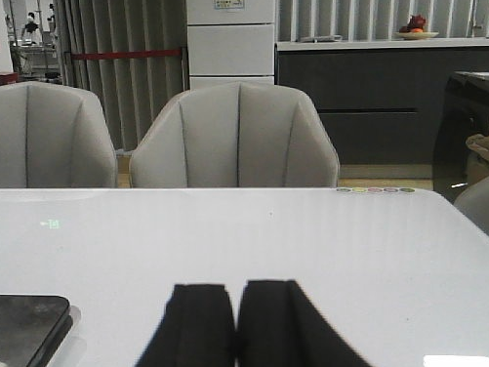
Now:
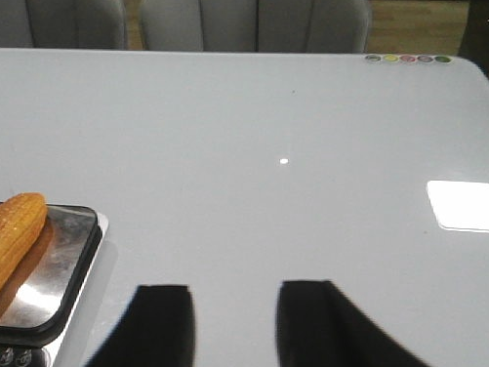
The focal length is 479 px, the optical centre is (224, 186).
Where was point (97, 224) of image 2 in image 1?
[68, 311]
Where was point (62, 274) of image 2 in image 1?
[25, 353]
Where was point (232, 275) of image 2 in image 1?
hidden
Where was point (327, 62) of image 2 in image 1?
[301, 194]
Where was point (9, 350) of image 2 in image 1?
out of view
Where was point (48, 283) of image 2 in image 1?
[7, 361]
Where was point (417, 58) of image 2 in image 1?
[383, 189]
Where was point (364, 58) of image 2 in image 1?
[334, 190]
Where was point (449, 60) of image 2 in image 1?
[413, 190]
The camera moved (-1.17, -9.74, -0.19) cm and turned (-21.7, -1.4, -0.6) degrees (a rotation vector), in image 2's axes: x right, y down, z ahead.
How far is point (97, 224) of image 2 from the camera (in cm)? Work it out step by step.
Same point in image 1: (68, 311)
Lens distortion: small
With the camera's turn undone = (68, 311) rotated by (21.7, 1.4, 0.6) degrees = (84, 125)
Shift in y = 125 - 224 = -99 px
Pixels from centre = 125 - 186 = -61 px
Depth = (focal length * move down - pixels from centre * move ahead) / shift = (479 * (-9.74) - (-61) * (-0.19)) / (-99) = (-4665.46 - 11.59) / (-99) = -4677.05 / (-99) = 47.2 cm
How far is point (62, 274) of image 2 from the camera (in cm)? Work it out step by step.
Same point in image 1: (25, 353)
Lens distortion: small
With the camera's turn undone = (25, 353) rotated by (21.7, 1.4, 0.6) degrees = (48, 163)
Shift in y = 163 - 274 = -111 px
Pixels from centre = 163 - 186 = -23 px
Depth = (focal length * move down - pixels from centre * move ahead) / shift = (479 * (-9.74) - (-23) * (-0.19)) / (-111) = (-4665.46 - 4.37) / (-111) = -4669.83 / (-111) = 42.1 cm
